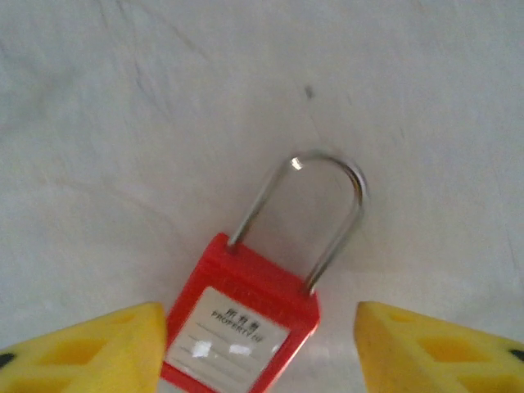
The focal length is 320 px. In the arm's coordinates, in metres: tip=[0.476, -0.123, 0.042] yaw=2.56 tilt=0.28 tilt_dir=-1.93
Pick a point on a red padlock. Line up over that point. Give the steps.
Red padlock: at (239, 324)
Where the gripper would land: (261, 311)
Error right in the image ~ -0.008 m
Error up in the image ~ -0.005 m
Image right, in the arm's axes = (cos(yaw), sin(yaw)) = (cos(2.56), sin(2.56)) = (-0.836, 0.549)
Image up, in the arm's axes = (-sin(yaw), cos(yaw)) = (-0.549, -0.836)
Move = error right * image right + error up * image up = -0.008 * (-0.836, 0.549) + (-0.005) * (-0.549, -0.836) = (0.009, 0.000) m
Target = tip + move = (0.476, -0.123) + (0.009, 0.000) = (0.485, -0.123) m
Distance to move = sqrt(0.009**2 + 0.000**2) = 0.009 m
Lined up before the move (within 0.02 m)? 0.009 < 0.02, so yes
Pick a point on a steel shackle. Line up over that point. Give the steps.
Steel shackle: at (332, 210)
Where the gripper would land: (261, 311)
Error right in the image ~ 0.022 m
Error up in the image ~ 0.029 m
Image right, in the arm's axes = (cos(yaw), sin(yaw)) = (cos(2.56), sin(2.56)) = (-0.836, 0.549)
Image up, in the arm's axes = (-sin(yaw), cos(yaw)) = (-0.549, -0.836)
Move = error right * image right + error up * image up = 0.022 * (-0.836, 0.549) + 0.029 * (-0.549, -0.836) = (-0.034, -0.012) m
Target = tip + move = (0.476, -0.123) + (-0.034, -0.012) = (0.442, -0.135) m
Distance to move = sqrt((-0.034)**2 + (-0.012)**2) = 0.036 m
Lined up before the move (within 0.02 m)? 0.036 >= 0.02, so no
